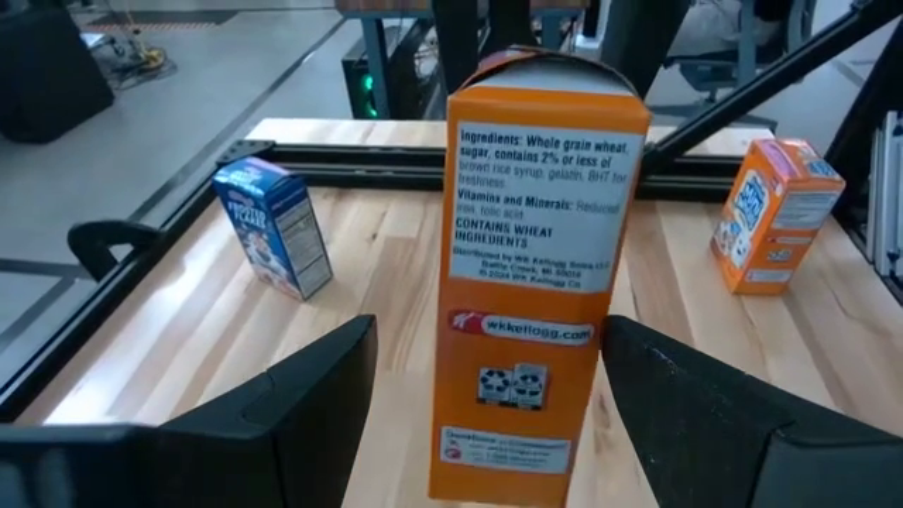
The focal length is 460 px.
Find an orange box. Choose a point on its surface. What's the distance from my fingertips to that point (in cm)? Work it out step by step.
Where the fingertips would meet: pixel (496, 337), depth: about 11.0 cm
Orange box: pixel (788, 185), depth: about 34.3 cm
Ahead = object depth - fingertip depth = 34.3 - 11.0 = 23.3 cm
Right of the fingertips: about 24.3 cm
Down from the fingertips: about -7.4 cm
Distance = sqrt(ahead^2 + right^2 + down^2) = sqrt(23.3^2 + 24.3^2 + (-7.4)^2) = 34.5 cm
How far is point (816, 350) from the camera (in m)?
0.370
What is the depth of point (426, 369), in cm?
38.0
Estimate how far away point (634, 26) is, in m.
0.101
